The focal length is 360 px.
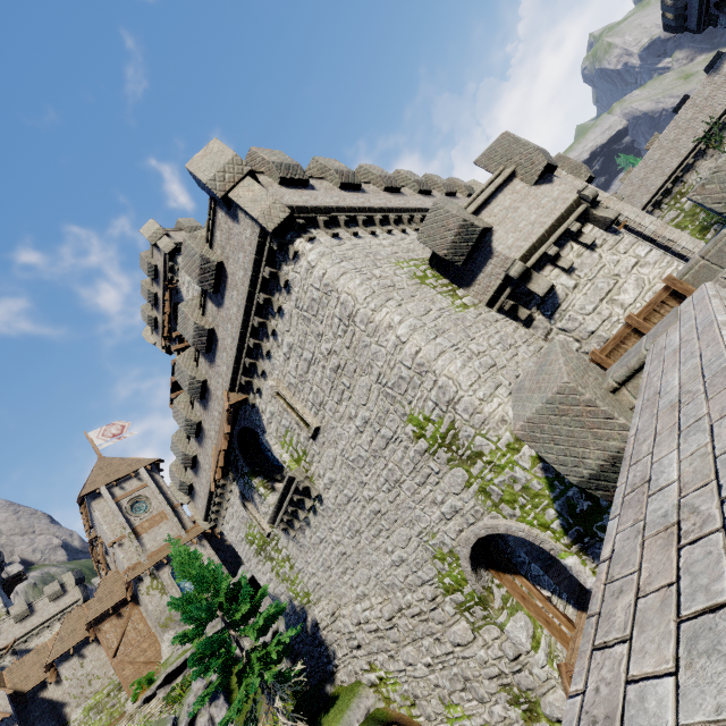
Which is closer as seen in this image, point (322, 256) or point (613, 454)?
point (613, 454)

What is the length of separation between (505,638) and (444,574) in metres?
2.15

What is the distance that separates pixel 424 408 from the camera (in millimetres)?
9578

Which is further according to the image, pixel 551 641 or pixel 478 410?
pixel 551 641

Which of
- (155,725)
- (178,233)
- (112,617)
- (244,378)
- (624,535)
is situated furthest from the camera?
(112,617)

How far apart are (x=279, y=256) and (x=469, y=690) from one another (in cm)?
1446

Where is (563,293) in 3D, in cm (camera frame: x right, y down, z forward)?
(611, -213, 1107)

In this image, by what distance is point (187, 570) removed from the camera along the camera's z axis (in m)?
16.2

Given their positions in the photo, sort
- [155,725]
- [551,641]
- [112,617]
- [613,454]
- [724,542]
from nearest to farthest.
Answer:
[724,542] → [613,454] → [551,641] → [155,725] → [112,617]

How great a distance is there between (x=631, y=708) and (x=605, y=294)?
11927 mm

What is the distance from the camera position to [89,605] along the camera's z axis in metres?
33.1

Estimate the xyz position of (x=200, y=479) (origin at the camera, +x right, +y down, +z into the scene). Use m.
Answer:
(-9.35, 6.68, 20.86)

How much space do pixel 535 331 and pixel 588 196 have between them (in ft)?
14.3

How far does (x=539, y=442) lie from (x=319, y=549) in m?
12.4

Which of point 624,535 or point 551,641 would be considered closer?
point 624,535

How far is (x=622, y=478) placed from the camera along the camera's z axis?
8.36 feet

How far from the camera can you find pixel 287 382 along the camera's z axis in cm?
1318

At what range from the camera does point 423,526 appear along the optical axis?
35.9 feet

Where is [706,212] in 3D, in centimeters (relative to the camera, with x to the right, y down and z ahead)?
(2817, -1234, 2980)

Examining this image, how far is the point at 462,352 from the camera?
9242mm

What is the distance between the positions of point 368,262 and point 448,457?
6.19m

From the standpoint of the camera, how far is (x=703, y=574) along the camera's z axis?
133 cm

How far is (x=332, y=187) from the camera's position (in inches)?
562
